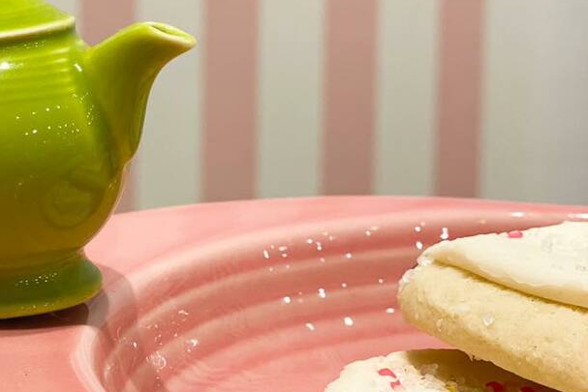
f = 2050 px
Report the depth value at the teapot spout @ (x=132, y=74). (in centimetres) 33.4 centimetres
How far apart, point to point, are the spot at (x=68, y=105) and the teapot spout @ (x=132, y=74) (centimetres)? 1.4 centimetres
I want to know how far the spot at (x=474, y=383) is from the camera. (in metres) 0.322 metres
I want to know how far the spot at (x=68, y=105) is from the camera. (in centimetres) 32.6 centimetres
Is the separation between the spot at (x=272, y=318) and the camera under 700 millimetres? Yes
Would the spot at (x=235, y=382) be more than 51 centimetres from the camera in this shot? No
